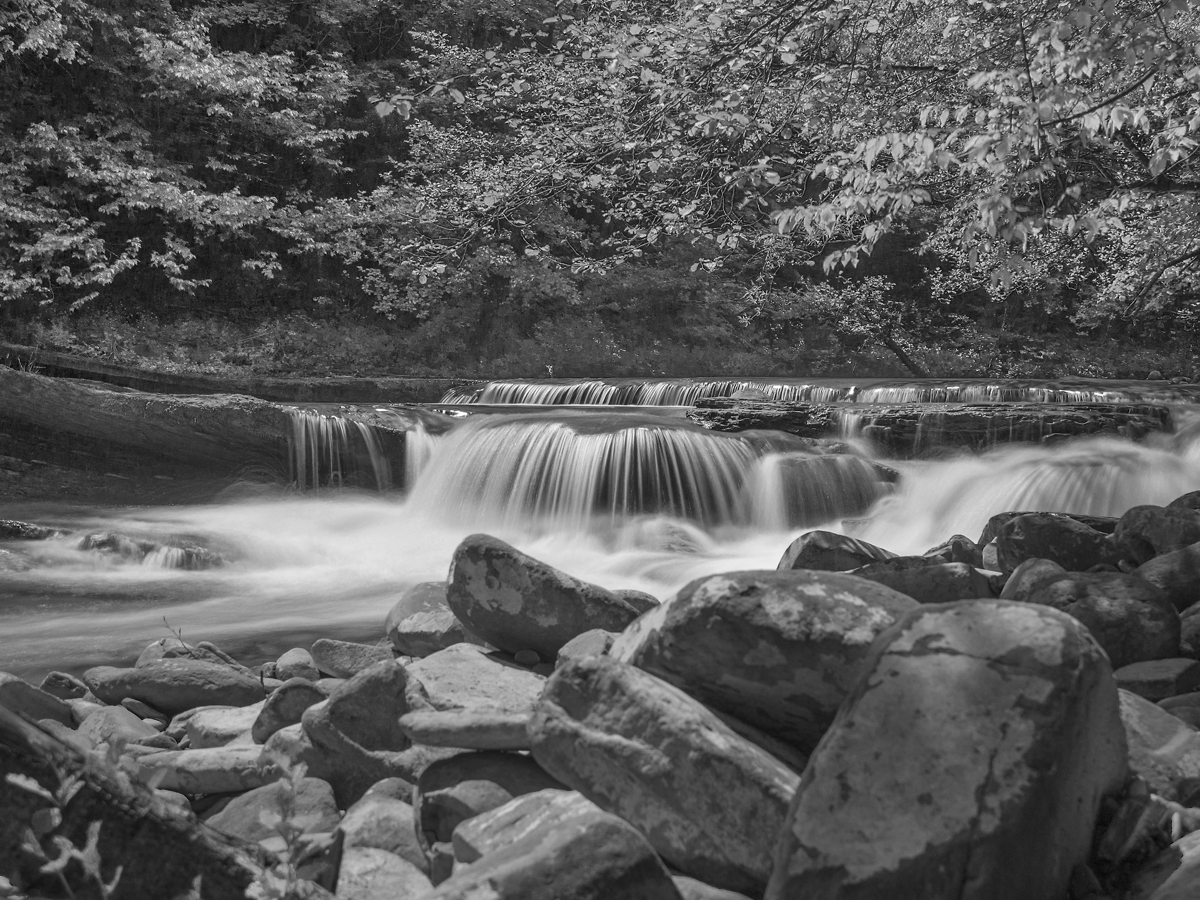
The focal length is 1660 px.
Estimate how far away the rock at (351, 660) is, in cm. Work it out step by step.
Edges: (309, 651), (393, 658)
Real size ≈ 25.9 cm
Apparent size = √((393 − 309)² + (658 − 651)²) = 84 px
Distance = focal length × real size / apparent size = 1660 × 25.9 / 84 = 511.8 cm
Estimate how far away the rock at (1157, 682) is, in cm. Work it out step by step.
Edges: (1117, 685), (1199, 673)
Real size ≈ 31.7 cm
Apparent size = √((1199 − 1117)² + (685 − 673)²) = 83 px
Distance = focal length × real size / apparent size = 1660 × 31.7 / 83 = 634.0 cm
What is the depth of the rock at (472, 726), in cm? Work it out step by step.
Edges: (399, 725), (526, 727)
Real size ≈ 31.5 cm
Apparent size = √((526 − 399)² + (727 − 725)²) = 127 px
Distance = focal length × real size / apparent size = 1660 × 31.5 / 127 = 411.7 cm
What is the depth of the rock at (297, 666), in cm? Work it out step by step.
Edges: (275, 670), (319, 670)
Real size ≈ 19.0 cm
Apparent size = 319 − 275 = 44 px
Distance = focal length × real size / apparent size = 1660 × 19.0 / 44 = 716.8 cm
